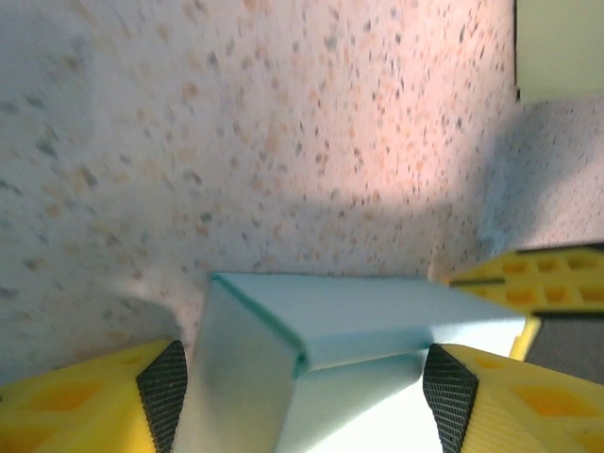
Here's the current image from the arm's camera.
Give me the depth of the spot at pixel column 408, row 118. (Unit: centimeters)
12.7

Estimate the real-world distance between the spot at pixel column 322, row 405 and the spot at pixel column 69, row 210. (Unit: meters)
0.065

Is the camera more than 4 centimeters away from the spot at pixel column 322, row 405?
yep

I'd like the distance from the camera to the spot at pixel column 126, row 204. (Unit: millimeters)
80

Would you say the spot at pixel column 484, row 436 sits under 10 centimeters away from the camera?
yep

